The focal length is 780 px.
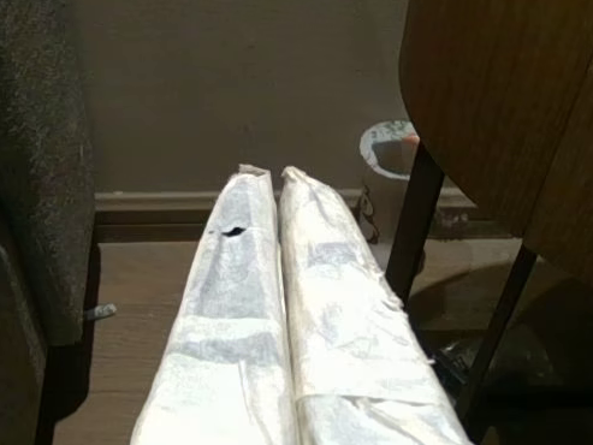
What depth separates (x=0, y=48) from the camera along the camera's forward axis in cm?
46.4

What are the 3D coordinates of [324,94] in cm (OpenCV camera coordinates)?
(2.8, -13.8, 85.4)

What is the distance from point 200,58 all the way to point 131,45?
7.1 cm

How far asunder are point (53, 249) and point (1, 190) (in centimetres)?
8.6

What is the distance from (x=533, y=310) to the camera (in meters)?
0.958

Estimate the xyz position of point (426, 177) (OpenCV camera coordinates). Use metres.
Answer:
(0.113, -0.040, 0.712)

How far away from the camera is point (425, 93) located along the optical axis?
1.511 feet

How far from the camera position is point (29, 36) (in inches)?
21.02

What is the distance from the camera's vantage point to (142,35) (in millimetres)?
766

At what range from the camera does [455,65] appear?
1.385 feet

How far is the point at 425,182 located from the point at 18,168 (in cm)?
35.7

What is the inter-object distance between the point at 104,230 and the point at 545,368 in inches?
21.08

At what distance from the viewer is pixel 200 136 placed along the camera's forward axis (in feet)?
2.866

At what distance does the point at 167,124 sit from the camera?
0.851 metres

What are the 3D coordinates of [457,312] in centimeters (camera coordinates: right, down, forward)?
(19.2, 10.8, 97.2)

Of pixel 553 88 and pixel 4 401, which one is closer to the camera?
pixel 553 88

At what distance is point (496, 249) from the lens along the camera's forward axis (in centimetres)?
104.0

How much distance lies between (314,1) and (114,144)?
271 mm

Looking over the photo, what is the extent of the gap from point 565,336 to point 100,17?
0.625 m
